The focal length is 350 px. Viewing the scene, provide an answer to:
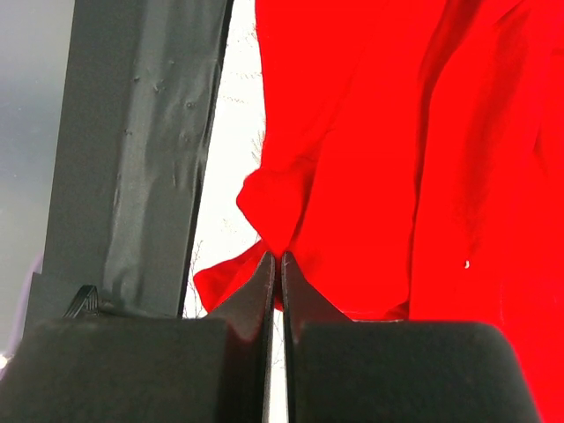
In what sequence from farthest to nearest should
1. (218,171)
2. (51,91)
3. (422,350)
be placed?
1. (51,91)
2. (218,171)
3. (422,350)

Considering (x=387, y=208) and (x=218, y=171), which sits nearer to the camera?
(x=387, y=208)

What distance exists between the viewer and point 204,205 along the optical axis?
0.246 meters

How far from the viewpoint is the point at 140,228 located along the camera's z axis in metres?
0.256

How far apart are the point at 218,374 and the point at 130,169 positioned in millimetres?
250

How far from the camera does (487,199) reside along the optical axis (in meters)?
0.193

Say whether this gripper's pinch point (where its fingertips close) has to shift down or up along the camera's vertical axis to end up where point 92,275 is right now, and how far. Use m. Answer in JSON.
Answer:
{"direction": "down", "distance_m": 0.027}

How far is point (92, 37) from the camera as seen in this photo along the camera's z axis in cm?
25.7

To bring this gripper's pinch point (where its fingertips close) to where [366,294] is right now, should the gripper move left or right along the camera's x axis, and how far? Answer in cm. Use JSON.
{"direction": "right", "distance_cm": 5.0}

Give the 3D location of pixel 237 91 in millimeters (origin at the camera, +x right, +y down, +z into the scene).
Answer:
(-31, -85, 238)

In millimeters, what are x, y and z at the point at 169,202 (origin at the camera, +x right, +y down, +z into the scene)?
(-82, -10, 251)

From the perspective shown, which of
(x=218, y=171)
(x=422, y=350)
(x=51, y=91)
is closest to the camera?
(x=422, y=350)

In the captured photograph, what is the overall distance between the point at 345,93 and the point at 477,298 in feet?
0.471

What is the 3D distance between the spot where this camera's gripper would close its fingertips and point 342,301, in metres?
0.069

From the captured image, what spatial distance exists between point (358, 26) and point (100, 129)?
19.6 cm

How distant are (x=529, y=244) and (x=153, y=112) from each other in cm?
26.0

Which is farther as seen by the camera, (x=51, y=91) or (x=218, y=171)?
(x=51, y=91)

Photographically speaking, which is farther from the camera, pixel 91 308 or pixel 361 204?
pixel 91 308

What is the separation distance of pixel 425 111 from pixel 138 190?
0.202 m

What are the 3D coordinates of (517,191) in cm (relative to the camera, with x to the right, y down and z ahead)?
(13.3, -1.3, 19.4)

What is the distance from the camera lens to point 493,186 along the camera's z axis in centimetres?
19.1

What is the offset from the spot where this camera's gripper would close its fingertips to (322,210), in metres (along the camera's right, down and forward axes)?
(0.024, -0.022, 0.048)

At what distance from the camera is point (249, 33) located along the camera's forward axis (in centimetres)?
23.5

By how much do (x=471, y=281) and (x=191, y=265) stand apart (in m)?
0.182

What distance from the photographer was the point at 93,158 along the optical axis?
10.25 inches

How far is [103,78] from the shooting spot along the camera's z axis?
0.842 feet

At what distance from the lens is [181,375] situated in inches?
1.21
